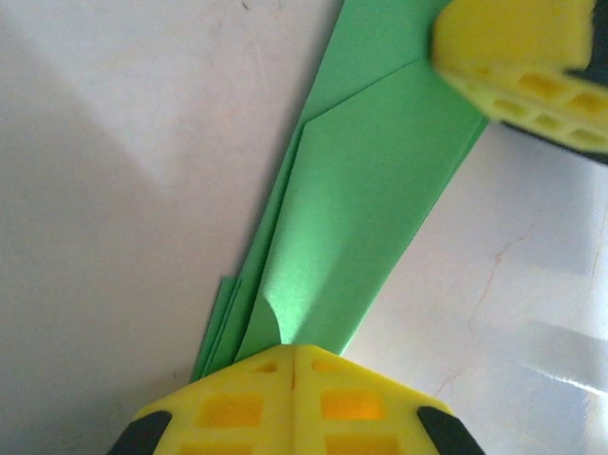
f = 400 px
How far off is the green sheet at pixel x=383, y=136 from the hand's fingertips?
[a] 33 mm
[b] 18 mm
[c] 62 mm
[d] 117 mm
c
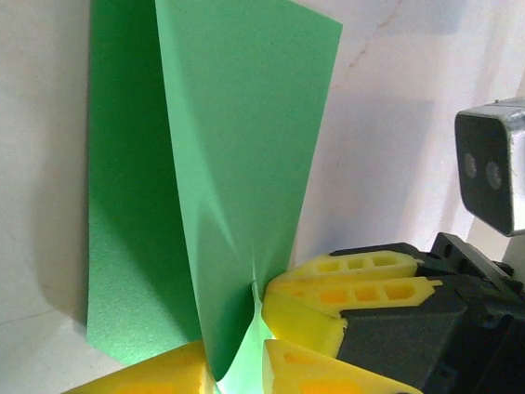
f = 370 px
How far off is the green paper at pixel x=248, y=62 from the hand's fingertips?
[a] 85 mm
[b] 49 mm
a
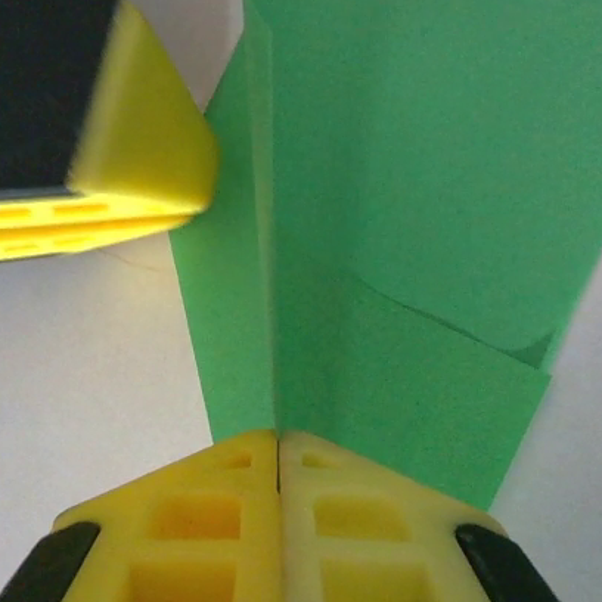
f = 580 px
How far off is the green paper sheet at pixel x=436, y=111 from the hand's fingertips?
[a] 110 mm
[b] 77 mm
b
